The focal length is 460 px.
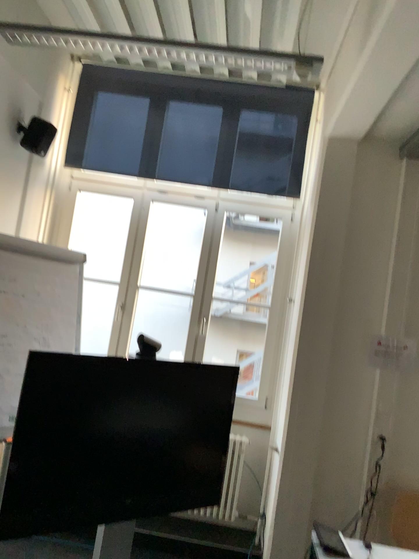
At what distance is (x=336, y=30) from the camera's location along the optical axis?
2783 millimetres

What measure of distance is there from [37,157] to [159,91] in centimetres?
120

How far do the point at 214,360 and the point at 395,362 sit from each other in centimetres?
137

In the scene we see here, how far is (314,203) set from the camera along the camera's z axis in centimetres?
329

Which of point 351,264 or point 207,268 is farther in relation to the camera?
point 207,268

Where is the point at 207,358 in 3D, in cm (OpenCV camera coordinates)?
(-1, 68, 371)

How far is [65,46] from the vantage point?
2.46 m

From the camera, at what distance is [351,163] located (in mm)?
3197

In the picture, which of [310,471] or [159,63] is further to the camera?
[310,471]

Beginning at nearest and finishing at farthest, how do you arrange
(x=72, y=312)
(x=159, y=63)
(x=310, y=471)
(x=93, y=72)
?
(x=159, y=63) → (x=72, y=312) → (x=310, y=471) → (x=93, y=72)

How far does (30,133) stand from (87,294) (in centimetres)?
130

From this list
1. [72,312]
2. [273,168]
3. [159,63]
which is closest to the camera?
[159,63]

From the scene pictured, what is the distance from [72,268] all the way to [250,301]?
58.5 inches

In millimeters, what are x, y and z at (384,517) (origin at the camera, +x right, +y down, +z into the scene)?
(1099, 1529, 2910)

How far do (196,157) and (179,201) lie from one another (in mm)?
377

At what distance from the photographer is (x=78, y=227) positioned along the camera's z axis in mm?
4609

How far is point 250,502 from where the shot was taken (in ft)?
11.6

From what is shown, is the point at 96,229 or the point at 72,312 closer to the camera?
the point at 72,312

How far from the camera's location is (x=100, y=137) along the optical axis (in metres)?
3.90

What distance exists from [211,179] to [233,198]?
235 mm

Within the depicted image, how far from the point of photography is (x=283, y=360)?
3432 millimetres

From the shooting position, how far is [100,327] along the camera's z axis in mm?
3689

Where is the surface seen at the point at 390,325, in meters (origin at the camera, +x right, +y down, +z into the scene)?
(1.21, 0.34, 3.08)
